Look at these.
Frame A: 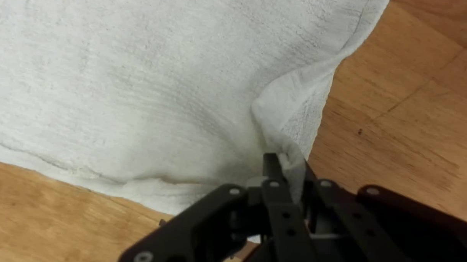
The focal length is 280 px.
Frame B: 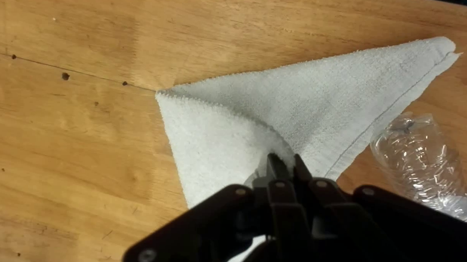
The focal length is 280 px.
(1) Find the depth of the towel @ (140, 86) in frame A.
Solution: 200mm
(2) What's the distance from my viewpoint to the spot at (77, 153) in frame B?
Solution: 369mm
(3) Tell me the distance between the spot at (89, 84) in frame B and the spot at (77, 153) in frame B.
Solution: 95mm
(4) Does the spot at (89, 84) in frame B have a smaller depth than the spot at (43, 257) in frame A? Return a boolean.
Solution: false
